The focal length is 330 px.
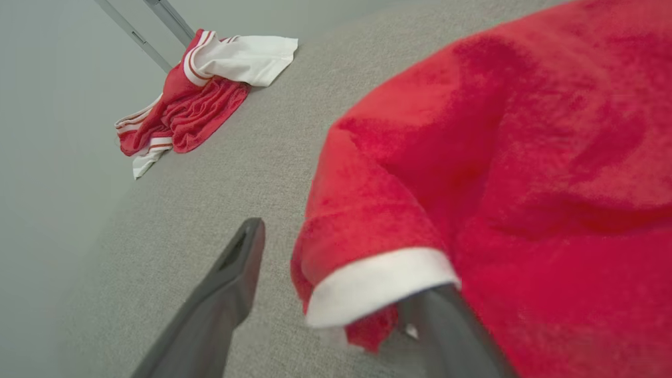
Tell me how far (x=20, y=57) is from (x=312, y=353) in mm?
808

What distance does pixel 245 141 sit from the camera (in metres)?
0.31

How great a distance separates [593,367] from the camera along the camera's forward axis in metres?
0.10

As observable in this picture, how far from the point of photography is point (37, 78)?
59.8 centimetres

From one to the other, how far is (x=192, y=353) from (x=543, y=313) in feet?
0.38

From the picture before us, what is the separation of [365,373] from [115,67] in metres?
0.88

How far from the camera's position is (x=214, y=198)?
27.7 centimetres

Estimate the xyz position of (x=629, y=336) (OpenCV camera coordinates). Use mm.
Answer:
(92, 46, 104)

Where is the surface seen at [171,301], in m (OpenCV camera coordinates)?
(-0.124, 0.085, 0.234)

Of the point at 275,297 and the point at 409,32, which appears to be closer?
the point at 275,297

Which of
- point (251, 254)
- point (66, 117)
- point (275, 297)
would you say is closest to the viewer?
point (251, 254)

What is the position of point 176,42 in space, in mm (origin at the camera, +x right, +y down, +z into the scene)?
(-436, -401, 869)

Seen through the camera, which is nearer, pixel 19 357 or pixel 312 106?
pixel 312 106

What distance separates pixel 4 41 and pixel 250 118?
2.031 ft

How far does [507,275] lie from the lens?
5.04 inches

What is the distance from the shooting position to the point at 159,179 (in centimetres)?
37.9

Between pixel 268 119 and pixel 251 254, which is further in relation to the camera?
pixel 268 119

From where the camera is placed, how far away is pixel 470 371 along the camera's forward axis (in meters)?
0.06

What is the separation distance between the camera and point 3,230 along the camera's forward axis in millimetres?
538

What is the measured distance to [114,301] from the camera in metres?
0.28

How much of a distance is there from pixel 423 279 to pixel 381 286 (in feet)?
0.03

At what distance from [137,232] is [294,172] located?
211mm

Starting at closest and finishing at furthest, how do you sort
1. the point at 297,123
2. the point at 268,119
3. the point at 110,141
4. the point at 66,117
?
the point at 297,123 < the point at 268,119 < the point at 66,117 < the point at 110,141
